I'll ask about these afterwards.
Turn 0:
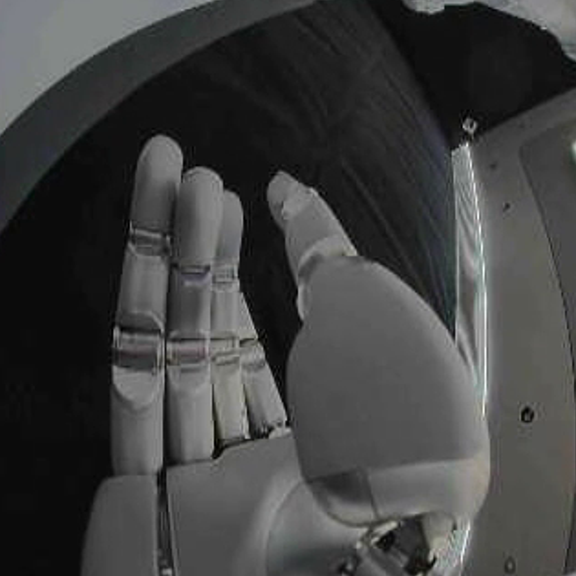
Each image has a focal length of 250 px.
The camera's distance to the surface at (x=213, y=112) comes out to 0.4m.
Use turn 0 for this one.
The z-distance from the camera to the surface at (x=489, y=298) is 1.7m.
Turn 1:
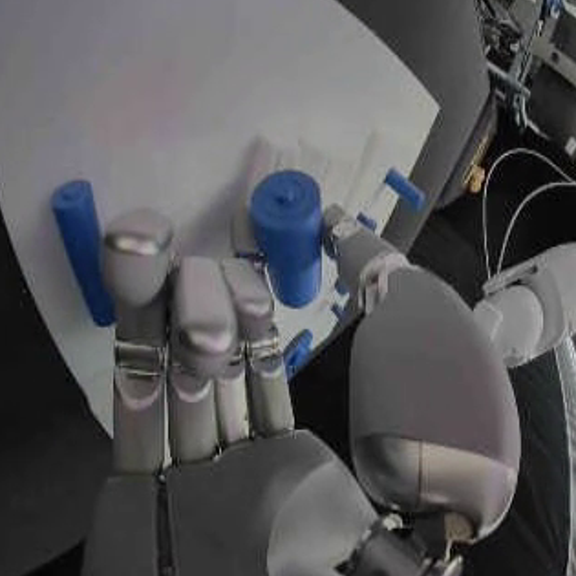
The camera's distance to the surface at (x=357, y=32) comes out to 0.1m.
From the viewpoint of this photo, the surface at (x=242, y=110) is 0.1m away.
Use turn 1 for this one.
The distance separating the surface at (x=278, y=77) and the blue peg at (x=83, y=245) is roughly 0.1m.
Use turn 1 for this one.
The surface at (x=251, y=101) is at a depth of 0.1m.
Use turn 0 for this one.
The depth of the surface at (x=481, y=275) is 1.8m.
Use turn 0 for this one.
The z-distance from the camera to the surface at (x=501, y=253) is 1.7m.
